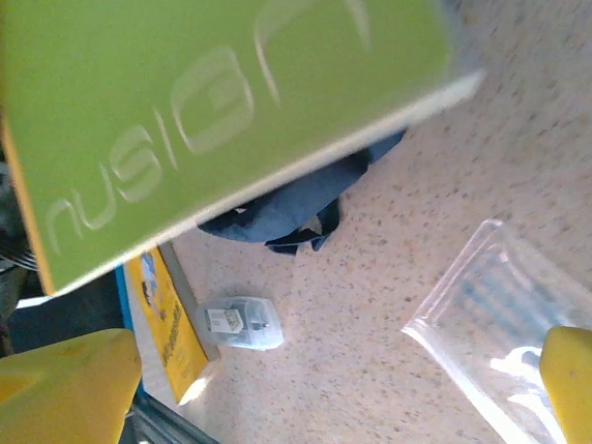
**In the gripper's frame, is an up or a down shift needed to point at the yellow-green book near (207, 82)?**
up

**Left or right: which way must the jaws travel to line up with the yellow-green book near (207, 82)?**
left

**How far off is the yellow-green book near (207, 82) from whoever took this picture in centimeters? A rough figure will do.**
8

